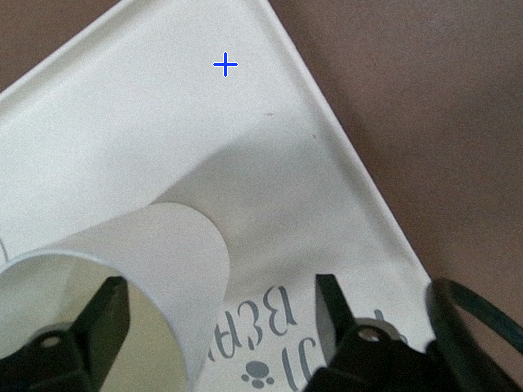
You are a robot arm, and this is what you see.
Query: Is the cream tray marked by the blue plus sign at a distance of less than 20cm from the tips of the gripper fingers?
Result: yep
